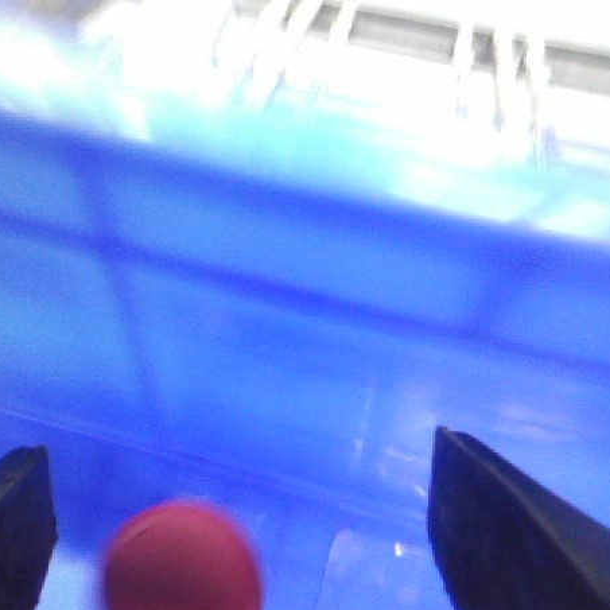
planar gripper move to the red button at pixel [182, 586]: 1.4 centimeters to the left, 4.7 centimeters down
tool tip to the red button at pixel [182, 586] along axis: 2.7 centimeters
